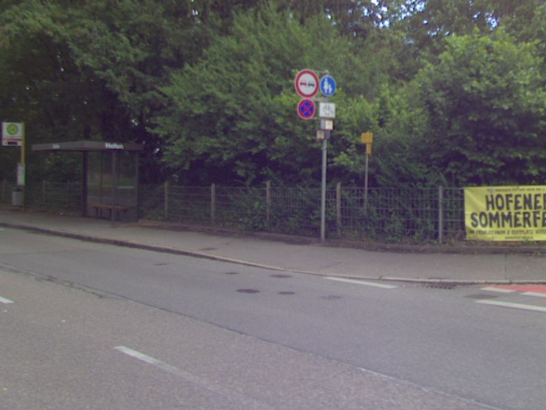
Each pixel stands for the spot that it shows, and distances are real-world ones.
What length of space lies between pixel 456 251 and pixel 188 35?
458 inches

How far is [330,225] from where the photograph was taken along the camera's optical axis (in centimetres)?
1473

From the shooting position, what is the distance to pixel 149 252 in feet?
50.3

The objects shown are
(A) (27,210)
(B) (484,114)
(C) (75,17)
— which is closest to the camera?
(B) (484,114)

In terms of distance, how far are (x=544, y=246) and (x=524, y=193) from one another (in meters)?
1.04

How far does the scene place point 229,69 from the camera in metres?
18.7

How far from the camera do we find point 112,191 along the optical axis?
25.2 m

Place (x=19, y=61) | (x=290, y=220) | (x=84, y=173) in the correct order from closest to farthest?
(x=290, y=220) → (x=84, y=173) → (x=19, y=61)

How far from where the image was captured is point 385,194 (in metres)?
15.2

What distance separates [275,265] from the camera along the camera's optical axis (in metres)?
12.4

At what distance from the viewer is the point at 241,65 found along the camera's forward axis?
61.6ft

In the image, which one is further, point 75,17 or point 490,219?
point 75,17

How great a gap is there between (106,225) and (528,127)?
13.3 meters

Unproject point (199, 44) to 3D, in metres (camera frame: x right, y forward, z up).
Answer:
(-2.35, 22.62, 5.11)

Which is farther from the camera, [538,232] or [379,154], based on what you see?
[379,154]

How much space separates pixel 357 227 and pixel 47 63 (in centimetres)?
2184

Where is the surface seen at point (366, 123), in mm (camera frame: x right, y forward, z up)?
(2159, 15492, 1827)

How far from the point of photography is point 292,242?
15.2 meters

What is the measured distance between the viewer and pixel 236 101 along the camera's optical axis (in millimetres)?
17909

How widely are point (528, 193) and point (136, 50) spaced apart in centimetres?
1285

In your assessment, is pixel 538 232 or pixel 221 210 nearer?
pixel 538 232

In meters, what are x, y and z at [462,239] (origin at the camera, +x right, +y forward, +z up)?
(3.59, 12.70, -0.65)

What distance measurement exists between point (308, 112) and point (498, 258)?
4949mm
